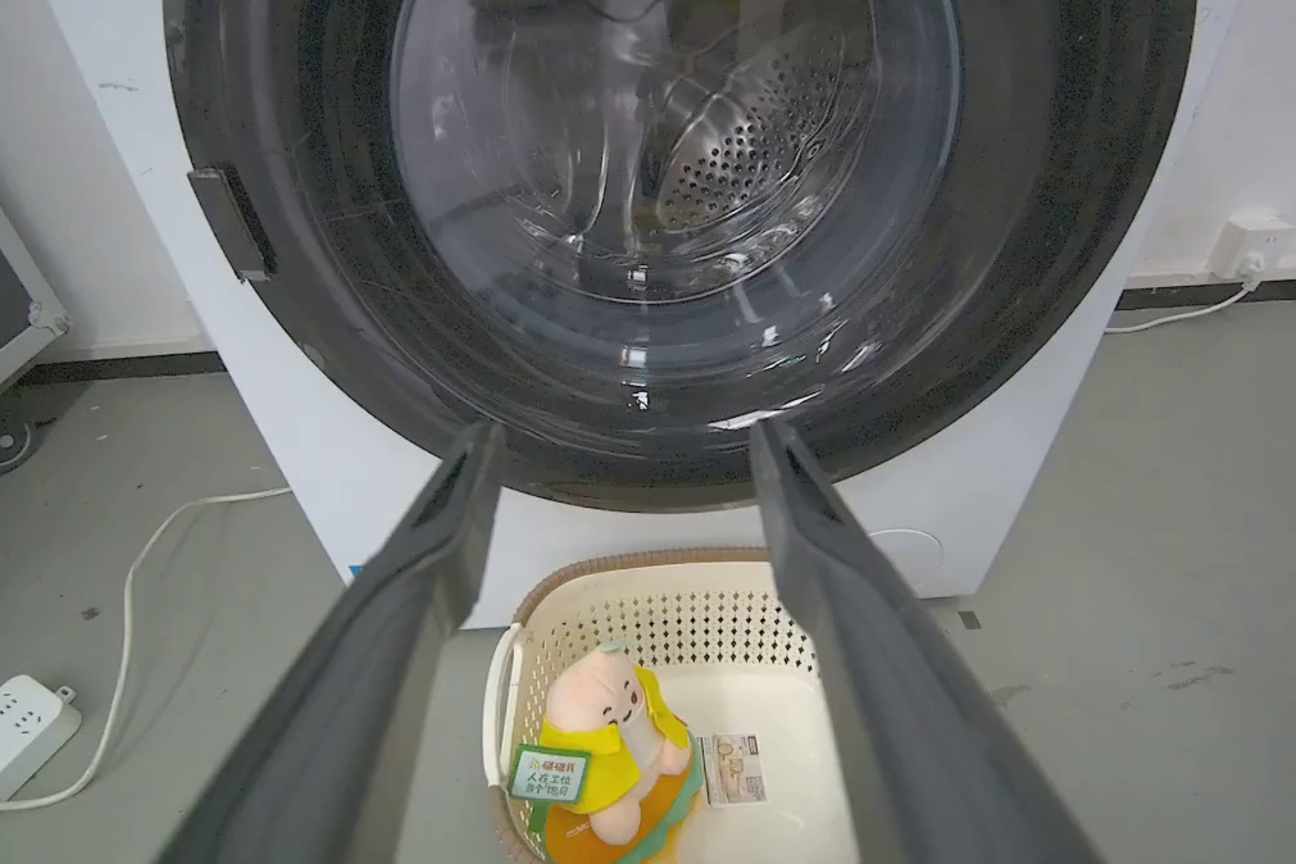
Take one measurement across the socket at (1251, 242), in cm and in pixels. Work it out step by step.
Actual size ~ 11.4 cm
Edges: (1233, 280), (1267, 211)
Size in pixels = sqrt((1267 - 1233)**2 + (280 - 211)**2) = 77 px
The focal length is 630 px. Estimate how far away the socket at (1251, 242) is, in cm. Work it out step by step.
Distance = focal length * actual size / size in pixels = 630 * 11.4 / 77 = 93.3 cm
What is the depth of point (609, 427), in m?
0.420
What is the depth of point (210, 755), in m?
0.562
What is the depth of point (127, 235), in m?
0.916
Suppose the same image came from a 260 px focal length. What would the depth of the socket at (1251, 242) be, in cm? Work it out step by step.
Distance = focal length * actual size / size in pixels = 260 * 11.4 / 77 = 38.5 cm
